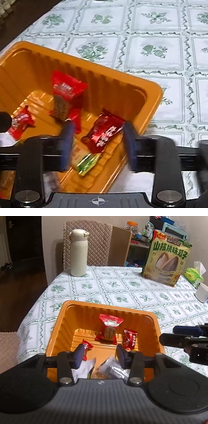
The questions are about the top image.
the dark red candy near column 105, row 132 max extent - 0.05 m.
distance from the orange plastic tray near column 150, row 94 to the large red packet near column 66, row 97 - 0.09 m.
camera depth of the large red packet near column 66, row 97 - 0.26 m.
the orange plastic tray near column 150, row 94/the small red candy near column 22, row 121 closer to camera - The orange plastic tray.
